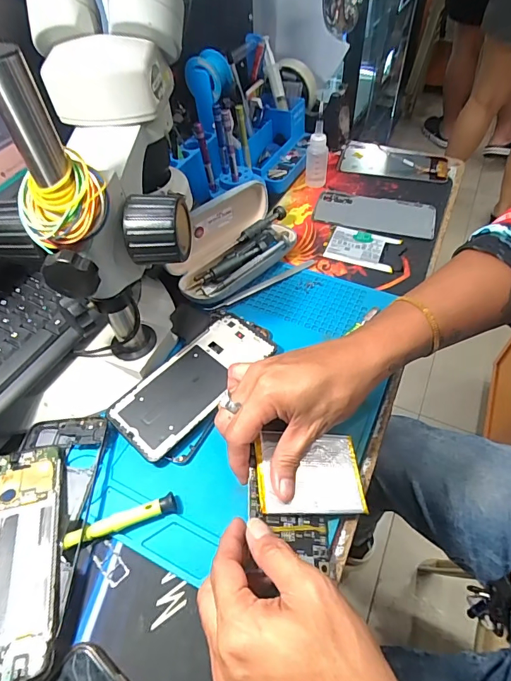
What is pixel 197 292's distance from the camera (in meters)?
0.461

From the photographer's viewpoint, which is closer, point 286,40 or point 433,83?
point 286,40

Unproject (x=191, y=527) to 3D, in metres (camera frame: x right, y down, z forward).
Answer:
(-0.049, 0.145, 0.319)

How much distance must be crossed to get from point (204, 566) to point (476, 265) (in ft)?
1.049

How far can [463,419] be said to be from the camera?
110.2 cm

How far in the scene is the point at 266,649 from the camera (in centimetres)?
20.0

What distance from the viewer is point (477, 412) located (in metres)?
1.091

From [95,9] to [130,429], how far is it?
13.65 inches

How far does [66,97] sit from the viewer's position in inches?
14.43

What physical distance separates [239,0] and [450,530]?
717 mm

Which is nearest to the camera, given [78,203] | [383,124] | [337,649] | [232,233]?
[337,649]

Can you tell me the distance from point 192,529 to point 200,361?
15.0 cm

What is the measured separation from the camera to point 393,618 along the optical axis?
852 mm

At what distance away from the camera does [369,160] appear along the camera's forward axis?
2.043ft

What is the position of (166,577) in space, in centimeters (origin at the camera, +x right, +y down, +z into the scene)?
(-6.5, 17.2, 29.9)

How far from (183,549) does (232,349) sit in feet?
0.595

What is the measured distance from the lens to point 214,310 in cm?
44.7

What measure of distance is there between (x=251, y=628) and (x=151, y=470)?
16.8 cm

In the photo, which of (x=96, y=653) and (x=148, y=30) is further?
(x=148, y=30)

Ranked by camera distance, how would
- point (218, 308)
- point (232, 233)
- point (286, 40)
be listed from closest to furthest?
point (218, 308), point (232, 233), point (286, 40)

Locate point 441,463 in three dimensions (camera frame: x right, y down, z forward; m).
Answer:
(0.228, 0.150, 0.496)

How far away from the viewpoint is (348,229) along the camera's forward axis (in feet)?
1.720

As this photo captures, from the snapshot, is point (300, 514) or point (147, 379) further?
point (147, 379)
